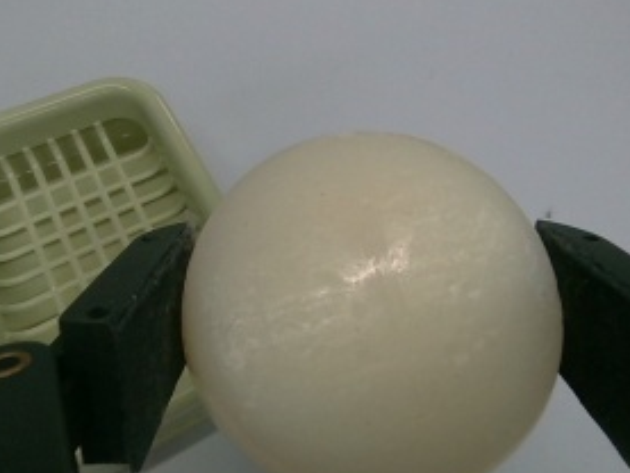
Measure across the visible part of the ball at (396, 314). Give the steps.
Physical span ≈ 6.1 cm
Edge pixels: (185, 314), (560, 314)
Span in the image = 560 - 185 = 375 px
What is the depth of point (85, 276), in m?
0.159
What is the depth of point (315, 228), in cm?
7.8
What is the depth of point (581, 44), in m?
0.264
